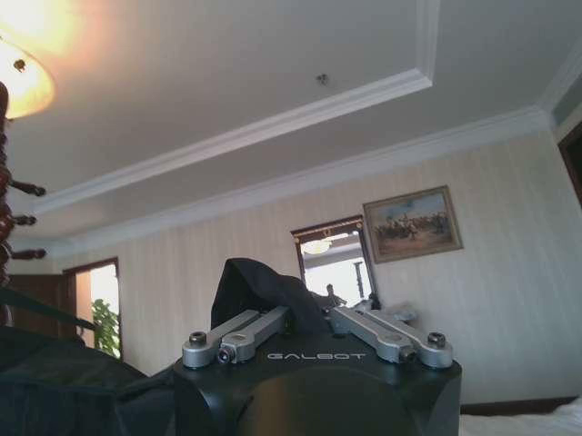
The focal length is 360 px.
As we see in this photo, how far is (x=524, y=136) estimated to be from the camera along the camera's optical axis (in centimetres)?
320.7

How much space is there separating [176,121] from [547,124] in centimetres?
319.9

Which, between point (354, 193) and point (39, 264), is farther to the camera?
point (39, 264)

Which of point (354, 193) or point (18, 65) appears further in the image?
point (354, 193)

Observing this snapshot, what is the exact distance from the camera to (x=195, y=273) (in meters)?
4.113

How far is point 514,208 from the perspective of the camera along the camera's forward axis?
10.279 feet

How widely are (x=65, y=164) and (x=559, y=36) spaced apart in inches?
151.52

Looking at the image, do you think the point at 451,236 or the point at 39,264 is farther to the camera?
the point at 39,264

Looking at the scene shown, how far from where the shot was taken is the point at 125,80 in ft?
7.172

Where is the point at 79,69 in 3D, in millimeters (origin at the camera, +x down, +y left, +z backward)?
(-871, 1193, -2031)

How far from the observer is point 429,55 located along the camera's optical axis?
228.1 cm

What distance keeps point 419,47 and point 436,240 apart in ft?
5.646

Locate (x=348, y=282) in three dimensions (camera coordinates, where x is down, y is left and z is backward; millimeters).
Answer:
(600, -602, -3465)

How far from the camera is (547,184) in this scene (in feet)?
10.094

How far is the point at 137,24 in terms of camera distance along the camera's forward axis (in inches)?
70.91

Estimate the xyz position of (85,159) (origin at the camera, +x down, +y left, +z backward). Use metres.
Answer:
(-0.528, 1.734, -3.054)

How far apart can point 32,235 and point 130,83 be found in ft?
10.782

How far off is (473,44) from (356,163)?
1.632 m

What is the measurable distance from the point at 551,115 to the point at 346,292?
2.387 metres

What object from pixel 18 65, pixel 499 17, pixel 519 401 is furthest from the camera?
pixel 519 401

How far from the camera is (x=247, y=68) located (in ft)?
7.433

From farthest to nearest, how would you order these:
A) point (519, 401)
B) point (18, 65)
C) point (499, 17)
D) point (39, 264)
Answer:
1. point (39, 264)
2. point (519, 401)
3. point (499, 17)
4. point (18, 65)

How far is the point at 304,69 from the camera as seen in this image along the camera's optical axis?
7.767 feet
